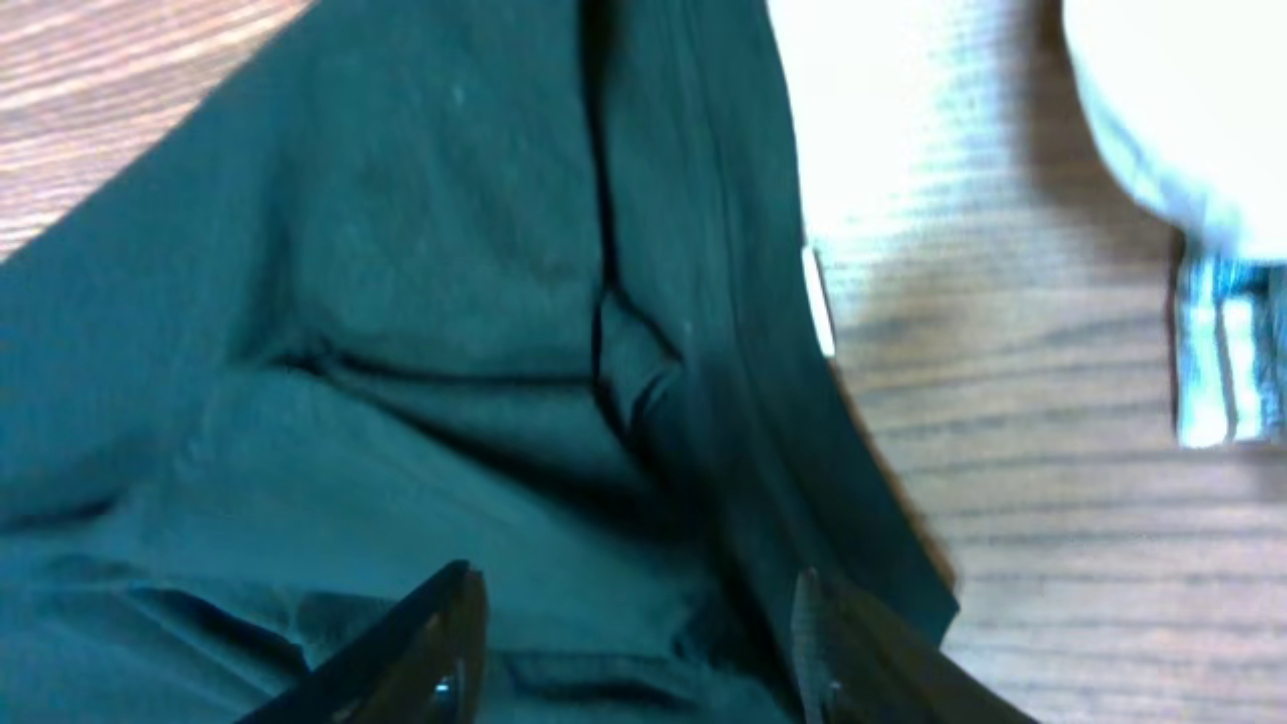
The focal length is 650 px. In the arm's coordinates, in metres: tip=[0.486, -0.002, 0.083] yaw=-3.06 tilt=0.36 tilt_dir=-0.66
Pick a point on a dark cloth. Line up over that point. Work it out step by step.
Dark cloth: at (409, 330)
Where the gripper would land: (721, 438)
Offset right in the picture ≈ -0.093 m
Offset up in the picture ≈ 0.024 m
Picture right, in the arm's axes = (cos(yaw), sin(yaw)) = (cos(-3.06), sin(-3.06)) = (-0.997, -0.082)
Picture up, in the arm's axes = (-sin(yaw), cos(yaw)) = (0.082, -0.997)
Move = offset right × picture right + offset up × picture up = -0.093 × (-0.997, -0.082) + 0.024 × (0.082, -0.997) = (0.095, -0.016) m
Target = tip + move = (0.486, -0.002) + (0.095, -0.016) = (0.581, -0.018) m
Distance to move = √(0.095² + (-0.016)²) = 0.096 m
Already lined up (within 0.02 m)? 0.096 ≥ 0.02, so no
